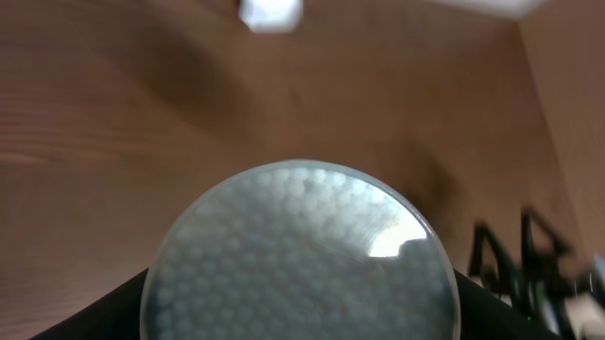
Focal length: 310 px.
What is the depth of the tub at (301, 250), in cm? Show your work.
Real span ≈ 7.3 cm
Edge pixels: (159, 250), (443, 250)
Span in pixels = 443 − 159 = 284 px
Depth = focal length × real span ÷ span in pixels = 310 × 7.3 ÷ 284 = 8.0 cm
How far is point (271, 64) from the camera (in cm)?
50.7
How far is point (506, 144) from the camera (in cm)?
72.6
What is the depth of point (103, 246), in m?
0.37
